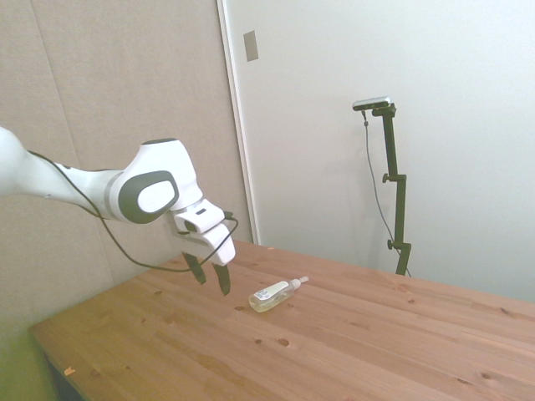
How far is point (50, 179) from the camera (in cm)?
54.3
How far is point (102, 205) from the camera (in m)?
0.590
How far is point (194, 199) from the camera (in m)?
0.646
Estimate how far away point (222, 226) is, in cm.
64.4
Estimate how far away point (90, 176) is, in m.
0.607
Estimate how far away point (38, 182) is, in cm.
52.5
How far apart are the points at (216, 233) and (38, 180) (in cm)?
30.1
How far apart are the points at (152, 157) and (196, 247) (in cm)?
21.3
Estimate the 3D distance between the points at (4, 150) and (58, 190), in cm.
16.6
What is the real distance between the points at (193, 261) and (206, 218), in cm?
17.8
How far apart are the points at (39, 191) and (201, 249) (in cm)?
29.8
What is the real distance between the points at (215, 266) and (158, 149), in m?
0.263
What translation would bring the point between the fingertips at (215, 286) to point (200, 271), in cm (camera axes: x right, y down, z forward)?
-3.8, -3.0, 1.5
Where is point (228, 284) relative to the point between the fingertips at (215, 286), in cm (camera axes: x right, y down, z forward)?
3.5, -1.4, -3.8
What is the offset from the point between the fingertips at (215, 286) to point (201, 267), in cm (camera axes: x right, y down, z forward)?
-3.6, -3.9, 1.5
